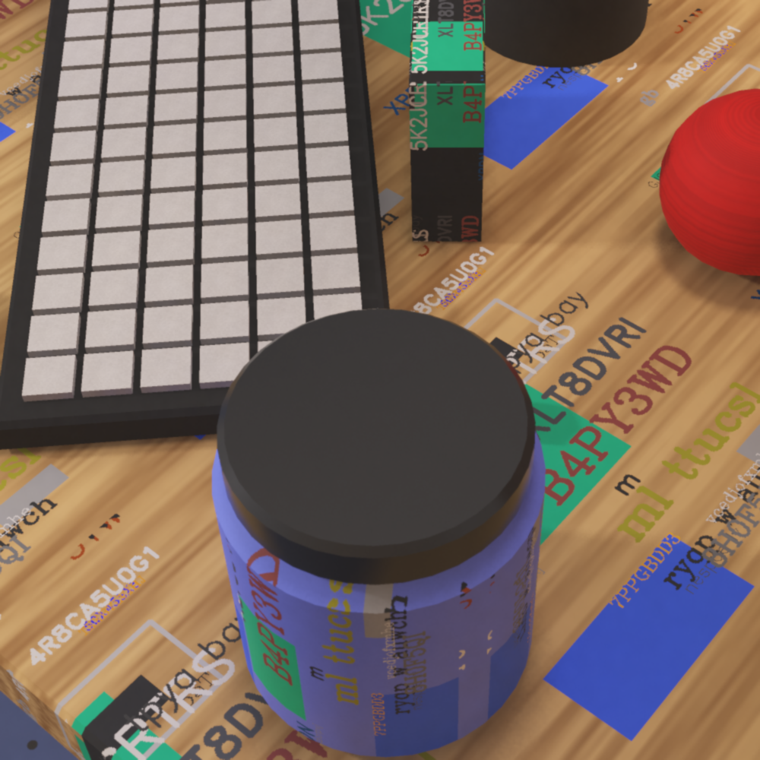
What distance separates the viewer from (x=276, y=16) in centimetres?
59.8

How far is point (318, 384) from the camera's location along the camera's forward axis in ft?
1.18

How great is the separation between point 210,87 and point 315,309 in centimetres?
12.9

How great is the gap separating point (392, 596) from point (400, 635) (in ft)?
0.04

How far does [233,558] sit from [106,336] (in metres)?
0.15

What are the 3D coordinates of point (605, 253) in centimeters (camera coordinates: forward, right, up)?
(52.7, 8.1, 4.6)

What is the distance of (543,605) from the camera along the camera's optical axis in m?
0.43

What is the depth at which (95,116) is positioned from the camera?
56.0 cm

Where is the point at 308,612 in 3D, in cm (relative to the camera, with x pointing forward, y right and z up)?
(34.7, -1.7, -5.5)

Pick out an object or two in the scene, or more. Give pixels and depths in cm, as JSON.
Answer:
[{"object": "box", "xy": [447, 119], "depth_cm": 48.9}]

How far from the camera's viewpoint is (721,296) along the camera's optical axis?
511 mm

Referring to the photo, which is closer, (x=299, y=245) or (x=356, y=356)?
(x=356, y=356)

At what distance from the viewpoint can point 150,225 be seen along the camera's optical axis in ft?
1.71

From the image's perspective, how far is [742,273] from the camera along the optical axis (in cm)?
50.0

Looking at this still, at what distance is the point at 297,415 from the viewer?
0.35 m

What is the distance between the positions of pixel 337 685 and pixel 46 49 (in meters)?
0.33

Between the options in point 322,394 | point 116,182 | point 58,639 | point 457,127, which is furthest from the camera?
point 116,182

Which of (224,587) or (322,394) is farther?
(224,587)
